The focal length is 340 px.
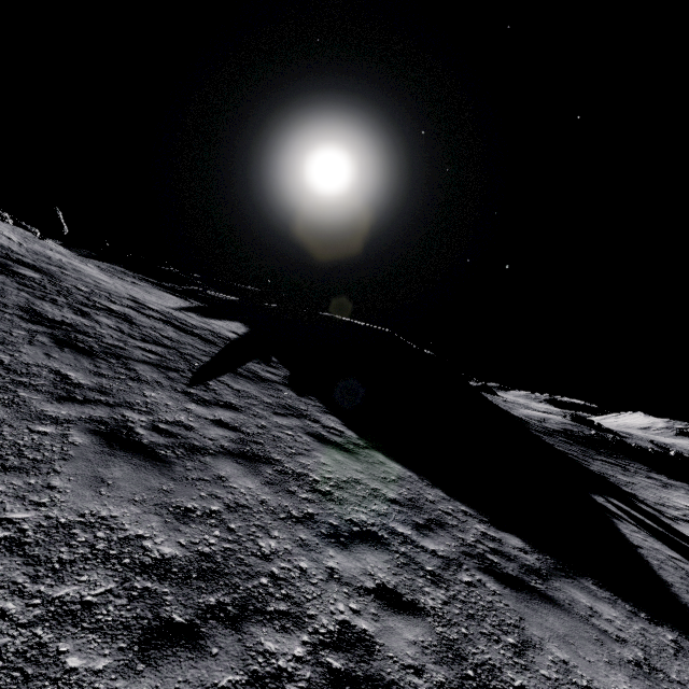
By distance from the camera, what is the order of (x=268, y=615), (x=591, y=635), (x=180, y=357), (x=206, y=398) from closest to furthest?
(x=268, y=615), (x=591, y=635), (x=206, y=398), (x=180, y=357)

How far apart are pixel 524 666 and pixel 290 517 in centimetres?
297

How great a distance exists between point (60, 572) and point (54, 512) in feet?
2.37

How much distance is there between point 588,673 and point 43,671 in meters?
5.16

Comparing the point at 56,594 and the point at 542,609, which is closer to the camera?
the point at 56,594

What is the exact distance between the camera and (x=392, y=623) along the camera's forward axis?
11.4 feet

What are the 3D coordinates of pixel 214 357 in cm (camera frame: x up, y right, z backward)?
(-44, -424, -1126)

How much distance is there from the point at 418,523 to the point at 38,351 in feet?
24.9

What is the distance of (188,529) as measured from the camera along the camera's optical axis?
366 cm

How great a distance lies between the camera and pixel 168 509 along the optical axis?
3.81 m

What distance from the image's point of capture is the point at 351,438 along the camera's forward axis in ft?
28.5

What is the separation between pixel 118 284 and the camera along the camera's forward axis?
62.6ft

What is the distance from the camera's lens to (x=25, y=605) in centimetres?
239

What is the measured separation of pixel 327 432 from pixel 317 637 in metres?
5.49

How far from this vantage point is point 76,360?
22.3 feet

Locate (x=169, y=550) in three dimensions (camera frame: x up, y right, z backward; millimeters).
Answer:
(-1973, -1674, -3297)

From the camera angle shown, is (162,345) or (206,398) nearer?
(206,398)

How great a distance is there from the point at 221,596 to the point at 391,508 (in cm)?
346

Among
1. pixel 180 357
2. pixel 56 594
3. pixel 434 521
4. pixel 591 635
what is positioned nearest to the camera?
pixel 56 594

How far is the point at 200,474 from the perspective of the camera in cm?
470

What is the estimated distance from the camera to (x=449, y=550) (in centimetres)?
528

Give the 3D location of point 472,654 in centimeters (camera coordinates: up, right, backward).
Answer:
(-313, 129, -349)

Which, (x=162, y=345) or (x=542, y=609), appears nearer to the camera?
(x=542, y=609)
